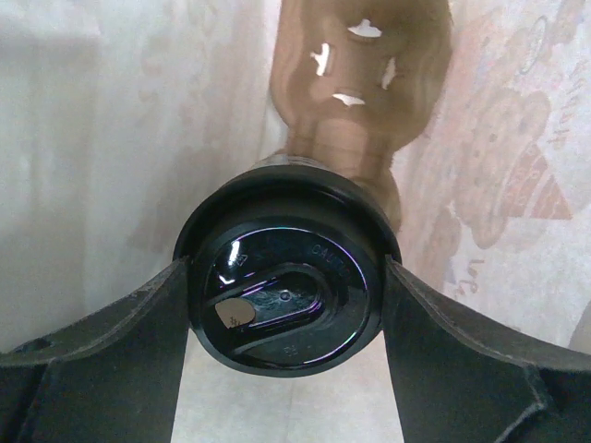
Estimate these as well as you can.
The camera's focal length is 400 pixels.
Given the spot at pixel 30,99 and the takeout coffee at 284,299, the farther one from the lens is the spot at pixel 30,99.
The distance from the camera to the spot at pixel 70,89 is 217 mm.
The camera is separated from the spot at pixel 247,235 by 135 mm.
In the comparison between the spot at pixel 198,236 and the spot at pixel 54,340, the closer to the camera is the spot at pixel 54,340.
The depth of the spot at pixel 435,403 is 92 mm.
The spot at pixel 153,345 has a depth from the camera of 98 mm.
